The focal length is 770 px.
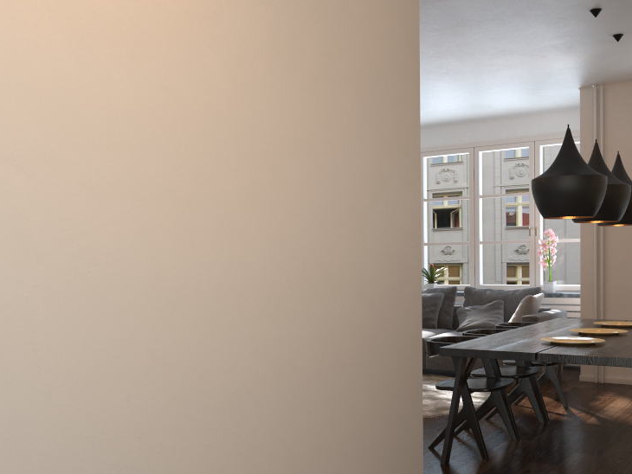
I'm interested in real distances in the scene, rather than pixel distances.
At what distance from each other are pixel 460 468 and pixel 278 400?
8.57 feet

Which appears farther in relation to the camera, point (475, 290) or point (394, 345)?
point (475, 290)

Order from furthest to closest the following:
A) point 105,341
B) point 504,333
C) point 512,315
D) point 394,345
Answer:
1. point 512,315
2. point 504,333
3. point 394,345
4. point 105,341

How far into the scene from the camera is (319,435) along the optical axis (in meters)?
2.17

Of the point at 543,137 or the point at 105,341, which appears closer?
the point at 105,341

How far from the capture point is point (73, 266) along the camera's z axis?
144cm

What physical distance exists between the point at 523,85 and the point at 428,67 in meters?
1.25

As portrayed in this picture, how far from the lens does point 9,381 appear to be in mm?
1309

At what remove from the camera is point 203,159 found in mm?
1779

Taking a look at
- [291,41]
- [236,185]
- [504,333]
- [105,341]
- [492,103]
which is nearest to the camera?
[105,341]

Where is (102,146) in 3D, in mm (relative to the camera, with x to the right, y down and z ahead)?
(-425, -180, 1517)

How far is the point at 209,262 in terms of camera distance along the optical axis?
5.86 ft

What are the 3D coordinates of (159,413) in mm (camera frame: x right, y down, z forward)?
(-339, 383, 1624)

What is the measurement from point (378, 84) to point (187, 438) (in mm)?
1364

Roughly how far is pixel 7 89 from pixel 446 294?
295 inches

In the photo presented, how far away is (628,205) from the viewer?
18.2ft

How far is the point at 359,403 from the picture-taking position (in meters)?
2.38

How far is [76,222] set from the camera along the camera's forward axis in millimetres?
1452

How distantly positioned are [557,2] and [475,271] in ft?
14.4

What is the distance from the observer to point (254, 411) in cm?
191

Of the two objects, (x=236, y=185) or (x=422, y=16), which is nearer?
(x=236, y=185)

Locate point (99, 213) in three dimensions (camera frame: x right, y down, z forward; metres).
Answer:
(-0.43, -0.05, 1.50)

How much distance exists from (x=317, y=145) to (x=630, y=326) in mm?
4154
